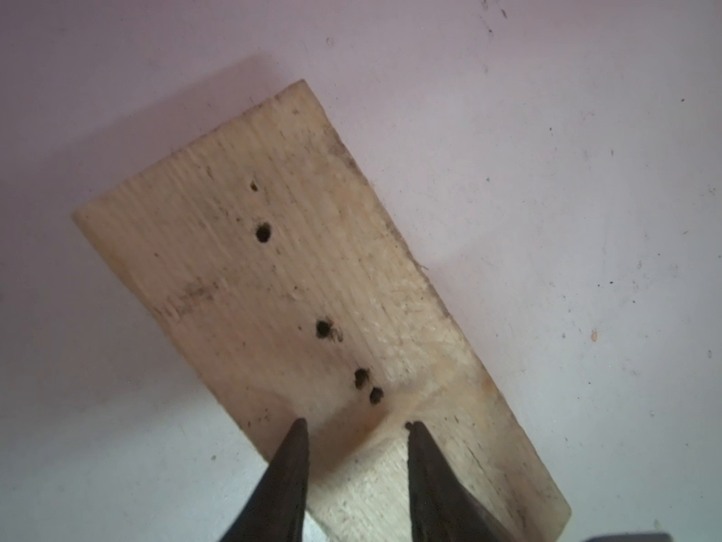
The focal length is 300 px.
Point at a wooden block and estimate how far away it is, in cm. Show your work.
Location: (251, 240)
Endpoints: (238, 423), (438, 297)
Size in the image = sqrt((438 - 238)**2 + (423 - 297)**2) = 236 px
Actual size ~ 8.0 cm
Distance = focal length * actual size / size in the image = 300 * 8.0 / 236 = 10.2 cm
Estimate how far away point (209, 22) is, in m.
0.13
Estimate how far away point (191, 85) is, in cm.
12.7
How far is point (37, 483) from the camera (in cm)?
10.8
